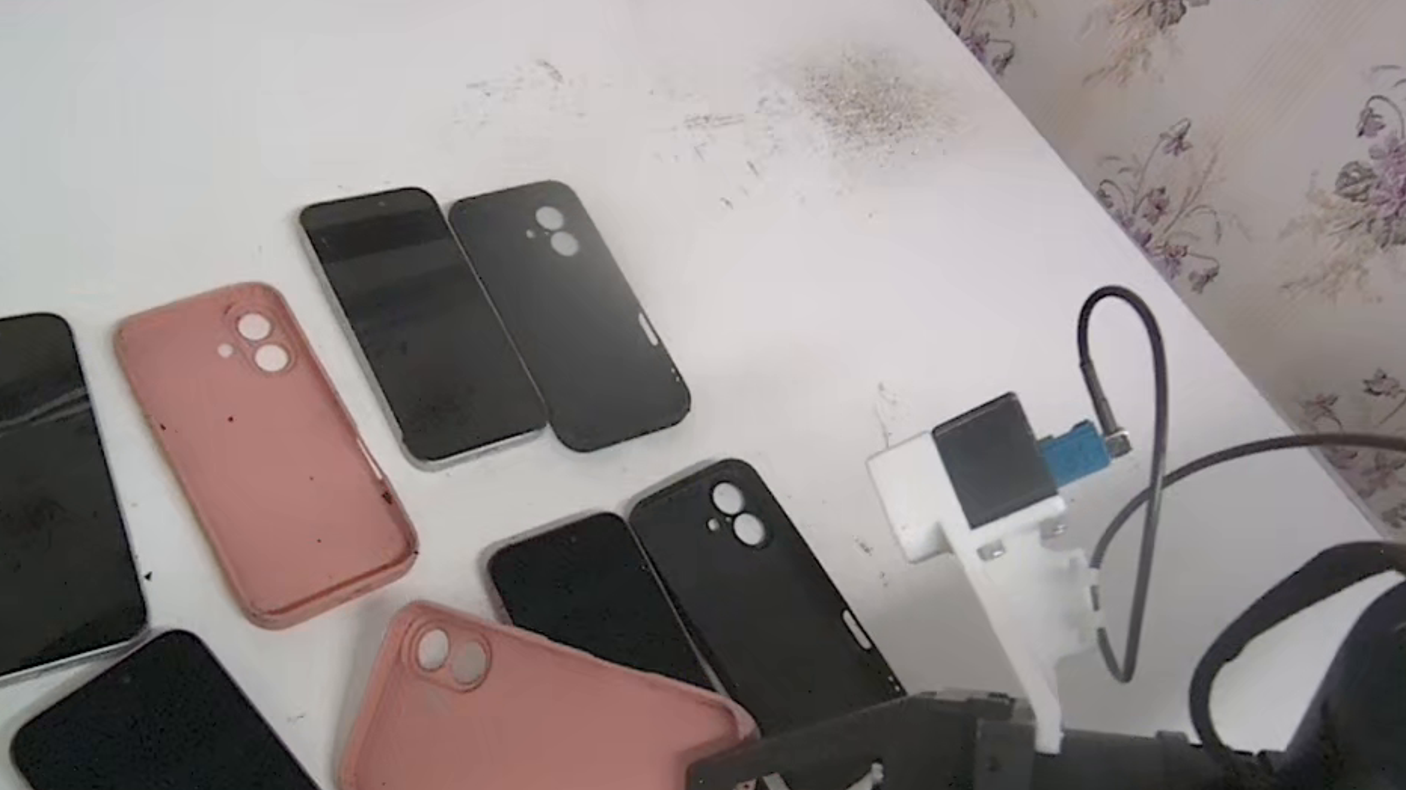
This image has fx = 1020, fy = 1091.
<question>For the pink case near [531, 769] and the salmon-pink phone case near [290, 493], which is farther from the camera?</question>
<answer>the salmon-pink phone case</answer>
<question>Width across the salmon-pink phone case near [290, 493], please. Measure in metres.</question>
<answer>~0.075 metres</answer>
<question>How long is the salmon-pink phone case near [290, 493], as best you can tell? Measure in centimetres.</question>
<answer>~15.2 centimetres</answer>
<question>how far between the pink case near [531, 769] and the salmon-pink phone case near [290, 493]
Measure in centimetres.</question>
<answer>~16.0 centimetres</answer>
